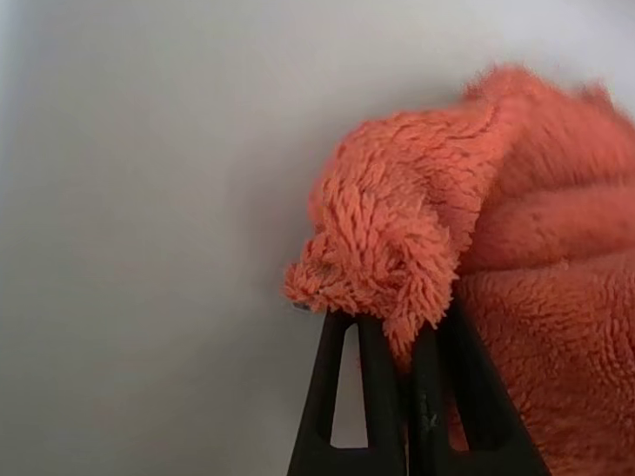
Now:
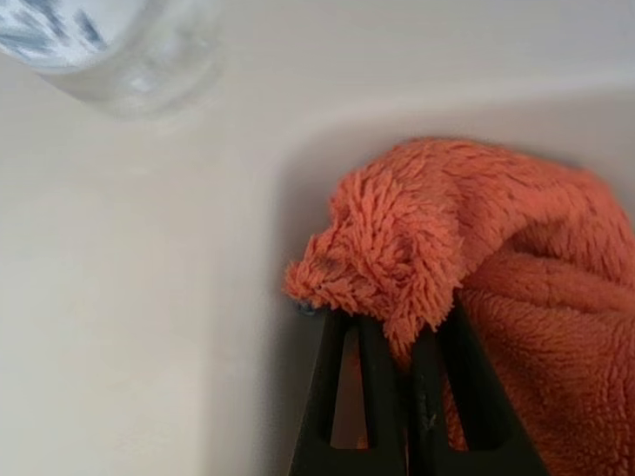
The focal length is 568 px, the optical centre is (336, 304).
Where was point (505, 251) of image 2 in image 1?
moved
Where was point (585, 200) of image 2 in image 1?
moved
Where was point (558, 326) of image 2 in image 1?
moved
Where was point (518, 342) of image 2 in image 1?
moved
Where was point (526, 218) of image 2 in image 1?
moved
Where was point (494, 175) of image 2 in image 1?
moved
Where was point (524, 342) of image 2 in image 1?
moved
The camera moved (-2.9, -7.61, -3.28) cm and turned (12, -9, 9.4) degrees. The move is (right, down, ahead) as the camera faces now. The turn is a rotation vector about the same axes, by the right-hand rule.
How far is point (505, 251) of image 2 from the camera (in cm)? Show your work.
Same point in image 1: it moved, so can't triangulate
Depth ≈ 13.8 cm
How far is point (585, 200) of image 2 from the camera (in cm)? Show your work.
Same point in image 1: it moved, so can't triangulate
Depth ≈ 13.5 cm
